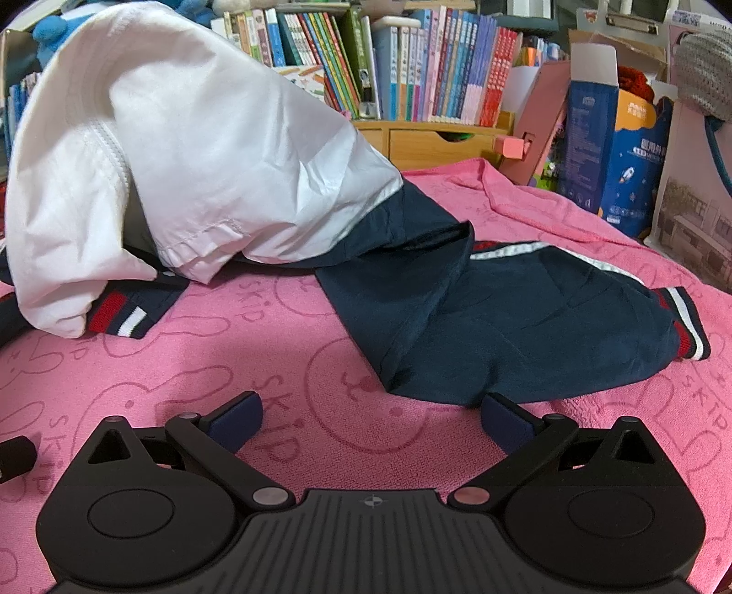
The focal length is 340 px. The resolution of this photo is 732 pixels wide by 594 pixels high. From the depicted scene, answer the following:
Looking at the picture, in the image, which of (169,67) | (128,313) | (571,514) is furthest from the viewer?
(128,313)

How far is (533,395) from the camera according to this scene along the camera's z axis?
0.140 meters

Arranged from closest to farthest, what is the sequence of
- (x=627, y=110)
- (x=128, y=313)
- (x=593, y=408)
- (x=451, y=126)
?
1. (x=593, y=408)
2. (x=128, y=313)
3. (x=627, y=110)
4. (x=451, y=126)

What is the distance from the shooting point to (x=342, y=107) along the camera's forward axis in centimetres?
48.3

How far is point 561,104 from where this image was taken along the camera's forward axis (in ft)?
1.223

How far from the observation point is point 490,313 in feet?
0.607

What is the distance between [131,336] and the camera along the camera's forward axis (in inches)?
6.98

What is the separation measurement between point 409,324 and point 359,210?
0.309 ft

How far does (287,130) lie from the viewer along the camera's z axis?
0.477ft

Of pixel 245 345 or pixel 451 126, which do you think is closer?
pixel 245 345

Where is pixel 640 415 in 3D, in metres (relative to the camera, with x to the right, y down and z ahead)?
(0.145, 0.055, 0.140)

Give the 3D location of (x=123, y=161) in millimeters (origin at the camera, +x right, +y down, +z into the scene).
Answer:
(-139, -85, 138)

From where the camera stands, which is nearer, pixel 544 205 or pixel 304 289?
pixel 304 289

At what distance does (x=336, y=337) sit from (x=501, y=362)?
3.52 inches

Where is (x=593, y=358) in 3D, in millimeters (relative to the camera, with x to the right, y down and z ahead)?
(109, 22, 145)

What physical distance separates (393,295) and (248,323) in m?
0.089

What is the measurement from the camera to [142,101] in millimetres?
114

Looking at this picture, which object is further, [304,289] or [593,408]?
[304,289]

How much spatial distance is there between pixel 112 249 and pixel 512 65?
667 millimetres

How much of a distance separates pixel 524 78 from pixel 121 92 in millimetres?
600

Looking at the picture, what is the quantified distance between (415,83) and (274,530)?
575 mm

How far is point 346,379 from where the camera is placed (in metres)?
0.166

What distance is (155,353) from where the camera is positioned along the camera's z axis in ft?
0.565
